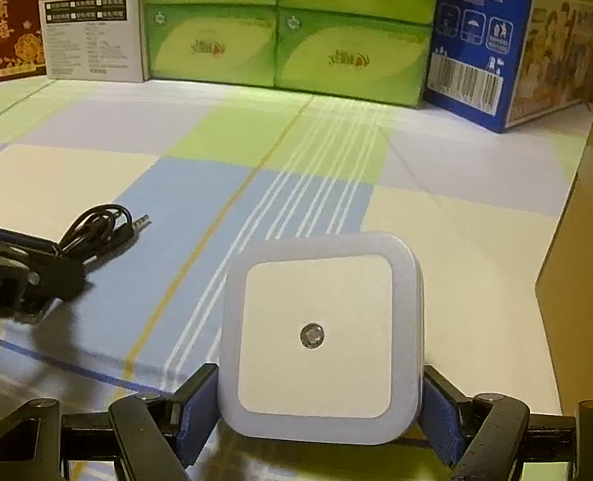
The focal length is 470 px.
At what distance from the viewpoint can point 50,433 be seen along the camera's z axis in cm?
7.2

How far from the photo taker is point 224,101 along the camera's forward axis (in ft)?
1.301

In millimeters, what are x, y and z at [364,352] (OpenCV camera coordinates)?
(17, 29, 120)

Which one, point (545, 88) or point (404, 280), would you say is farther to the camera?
point (545, 88)

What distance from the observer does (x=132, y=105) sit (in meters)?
0.392

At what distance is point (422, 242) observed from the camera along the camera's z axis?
249 millimetres

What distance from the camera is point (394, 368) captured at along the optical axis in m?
0.116

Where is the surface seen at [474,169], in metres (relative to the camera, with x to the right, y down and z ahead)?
(0.125, -0.051, 0.318)

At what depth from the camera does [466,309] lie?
0.688 feet

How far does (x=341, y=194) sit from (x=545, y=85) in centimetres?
26.0

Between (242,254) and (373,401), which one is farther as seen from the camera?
(242,254)

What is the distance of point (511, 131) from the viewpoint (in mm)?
381

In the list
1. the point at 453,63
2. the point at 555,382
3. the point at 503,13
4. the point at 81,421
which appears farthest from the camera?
the point at 453,63

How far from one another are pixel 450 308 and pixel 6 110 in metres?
0.426

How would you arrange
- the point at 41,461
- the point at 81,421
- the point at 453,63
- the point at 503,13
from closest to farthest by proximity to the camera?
the point at 41,461
the point at 81,421
the point at 503,13
the point at 453,63

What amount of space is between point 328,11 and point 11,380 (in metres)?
0.349

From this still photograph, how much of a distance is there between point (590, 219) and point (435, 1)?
10.04 inches

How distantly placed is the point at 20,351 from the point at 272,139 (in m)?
0.226

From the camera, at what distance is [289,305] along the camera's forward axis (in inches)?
5.22

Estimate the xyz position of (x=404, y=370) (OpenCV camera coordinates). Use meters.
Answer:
(0.027, 0.033, 0.115)

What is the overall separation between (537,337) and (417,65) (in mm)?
264

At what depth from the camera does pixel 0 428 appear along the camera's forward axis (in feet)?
0.233

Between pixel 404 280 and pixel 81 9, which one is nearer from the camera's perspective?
pixel 404 280
